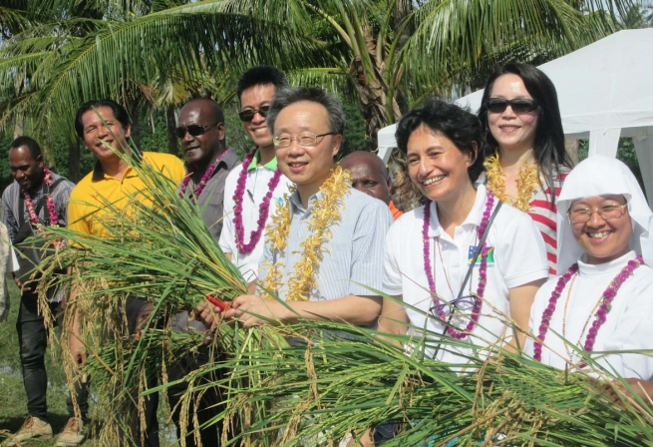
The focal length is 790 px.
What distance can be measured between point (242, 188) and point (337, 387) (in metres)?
1.79

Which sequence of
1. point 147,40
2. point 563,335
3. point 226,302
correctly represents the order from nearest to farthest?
point 563,335 < point 226,302 < point 147,40

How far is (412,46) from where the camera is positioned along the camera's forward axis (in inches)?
399

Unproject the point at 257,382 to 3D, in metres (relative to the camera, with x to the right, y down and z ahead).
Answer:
(-0.20, 0.46, 2.29)

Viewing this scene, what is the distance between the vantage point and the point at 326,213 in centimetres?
282

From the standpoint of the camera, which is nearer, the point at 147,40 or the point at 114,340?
the point at 114,340

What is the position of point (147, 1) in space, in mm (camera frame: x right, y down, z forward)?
(-3620, -4475, 15977)

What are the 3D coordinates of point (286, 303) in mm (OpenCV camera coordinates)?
(-130, 261, 2572)

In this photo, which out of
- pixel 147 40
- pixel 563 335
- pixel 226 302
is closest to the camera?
pixel 563 335

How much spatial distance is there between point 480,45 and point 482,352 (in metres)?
7.74

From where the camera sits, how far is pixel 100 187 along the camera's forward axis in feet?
13.7

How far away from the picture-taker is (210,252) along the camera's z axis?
2902 mm

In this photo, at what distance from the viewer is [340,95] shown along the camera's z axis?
14.1 m

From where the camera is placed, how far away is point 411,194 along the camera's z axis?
11.6 feet

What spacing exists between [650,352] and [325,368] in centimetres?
81

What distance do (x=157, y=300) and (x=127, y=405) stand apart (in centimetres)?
45

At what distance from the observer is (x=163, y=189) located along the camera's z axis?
3072 mm

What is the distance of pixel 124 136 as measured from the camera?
4.20 m

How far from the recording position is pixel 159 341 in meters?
2.86

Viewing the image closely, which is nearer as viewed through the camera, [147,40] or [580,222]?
[580,222]

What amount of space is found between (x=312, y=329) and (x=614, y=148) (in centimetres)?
453

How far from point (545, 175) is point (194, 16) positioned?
8725mm
